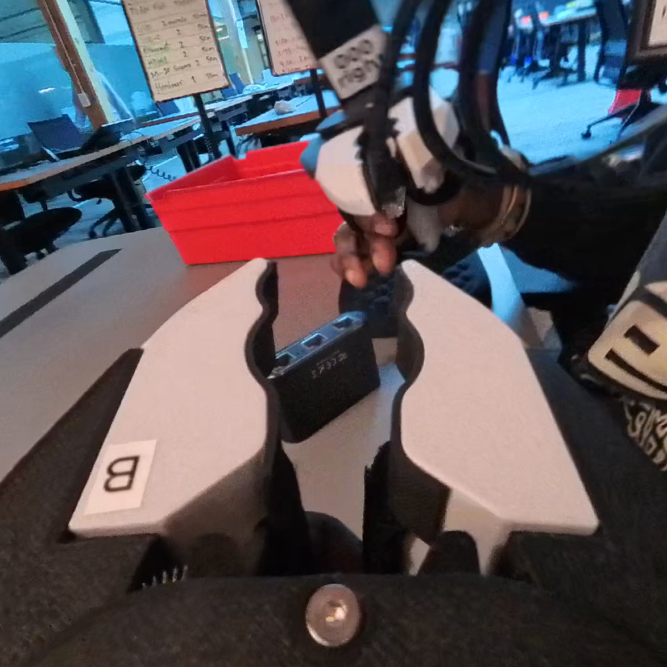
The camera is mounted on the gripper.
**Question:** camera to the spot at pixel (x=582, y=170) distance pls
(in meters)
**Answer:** roughly 0.276m

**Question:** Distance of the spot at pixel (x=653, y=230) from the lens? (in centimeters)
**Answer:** roughly 33.5cm

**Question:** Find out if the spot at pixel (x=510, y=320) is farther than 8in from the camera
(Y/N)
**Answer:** Y

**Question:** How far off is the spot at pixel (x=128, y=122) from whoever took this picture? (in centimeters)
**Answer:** roughly 294.2cm

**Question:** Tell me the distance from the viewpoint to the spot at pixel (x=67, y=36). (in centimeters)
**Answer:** roughly 386.3cm

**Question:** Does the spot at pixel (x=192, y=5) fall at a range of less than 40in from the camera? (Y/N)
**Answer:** N

